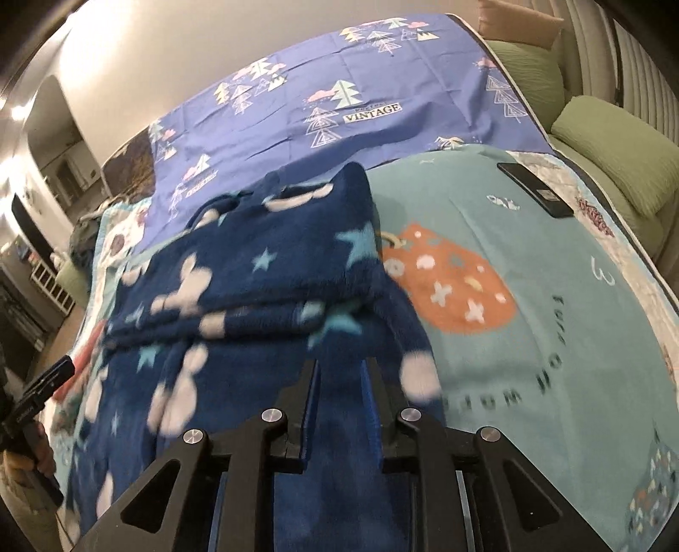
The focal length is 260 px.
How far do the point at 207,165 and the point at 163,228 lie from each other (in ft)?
0.925

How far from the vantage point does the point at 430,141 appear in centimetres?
55.1

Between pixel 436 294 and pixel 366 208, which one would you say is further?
pixel 366 208

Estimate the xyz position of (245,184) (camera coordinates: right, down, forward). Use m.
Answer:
(-0.262, -0.309, 0.621)

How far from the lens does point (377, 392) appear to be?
0.091m

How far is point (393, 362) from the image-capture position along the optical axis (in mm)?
146

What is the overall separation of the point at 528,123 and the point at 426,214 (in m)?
0.660

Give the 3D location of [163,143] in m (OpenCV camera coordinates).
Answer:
(-0.855, -0.743, 0.861)

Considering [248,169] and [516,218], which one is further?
[248,169]

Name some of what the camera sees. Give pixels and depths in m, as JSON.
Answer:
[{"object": "dark phone", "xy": [535, 189], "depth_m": 0.312}]

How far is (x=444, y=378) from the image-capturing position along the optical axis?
0.148m

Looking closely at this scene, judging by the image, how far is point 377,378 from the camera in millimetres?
99

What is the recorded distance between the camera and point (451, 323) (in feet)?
0.566

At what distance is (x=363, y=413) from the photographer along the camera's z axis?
0.133m

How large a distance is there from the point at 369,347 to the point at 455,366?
0.186 ft

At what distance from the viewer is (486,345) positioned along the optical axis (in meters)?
0.155

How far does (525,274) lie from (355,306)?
15.8 cm

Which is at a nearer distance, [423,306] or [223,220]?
[423,306]
